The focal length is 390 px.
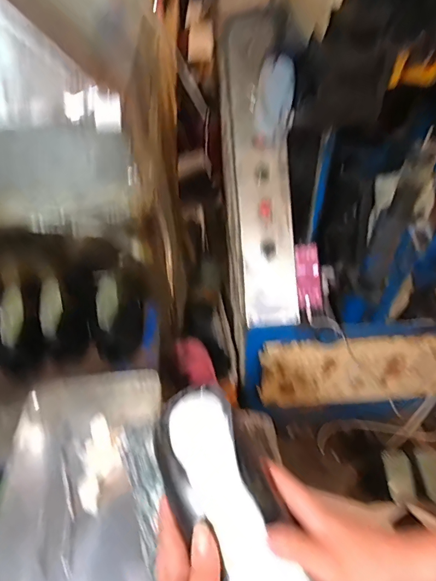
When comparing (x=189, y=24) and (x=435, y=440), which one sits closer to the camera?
(x=435, y=440)

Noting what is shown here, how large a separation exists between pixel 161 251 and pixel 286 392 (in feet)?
2.171

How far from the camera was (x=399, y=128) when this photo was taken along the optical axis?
42.22 inches

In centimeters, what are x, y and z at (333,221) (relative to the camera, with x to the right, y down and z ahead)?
(37.4, -22.4, 126.7)

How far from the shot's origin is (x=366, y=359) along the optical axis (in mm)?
1048

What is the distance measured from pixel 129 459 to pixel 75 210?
35.7 centimetres

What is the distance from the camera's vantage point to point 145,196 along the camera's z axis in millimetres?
586

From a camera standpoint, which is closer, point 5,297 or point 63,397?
point 63,397

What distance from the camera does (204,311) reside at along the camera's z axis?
125.0 centimetres

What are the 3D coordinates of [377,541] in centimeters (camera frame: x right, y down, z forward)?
(13.3, 21.0, 32.4)

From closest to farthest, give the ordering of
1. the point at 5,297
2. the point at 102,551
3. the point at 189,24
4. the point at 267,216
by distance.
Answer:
the point at 102,551, the point at 5,297, the point at 267,216, the point at 189,24

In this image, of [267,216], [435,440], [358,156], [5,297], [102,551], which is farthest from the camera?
[435,440]

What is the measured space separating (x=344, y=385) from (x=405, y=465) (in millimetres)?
345

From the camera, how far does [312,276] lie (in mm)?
996

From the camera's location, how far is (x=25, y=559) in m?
0.518

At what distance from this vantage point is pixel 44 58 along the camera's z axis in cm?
44.9

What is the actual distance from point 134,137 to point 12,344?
44.9 cm

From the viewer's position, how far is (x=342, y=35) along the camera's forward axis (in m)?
0.675

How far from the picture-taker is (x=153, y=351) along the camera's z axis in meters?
0.813

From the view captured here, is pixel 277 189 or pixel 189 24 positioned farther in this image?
pixel 189 24

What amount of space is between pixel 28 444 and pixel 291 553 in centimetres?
47.1

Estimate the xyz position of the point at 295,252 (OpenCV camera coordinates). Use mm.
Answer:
(195, -96, 986)

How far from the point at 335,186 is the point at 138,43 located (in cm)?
73.1
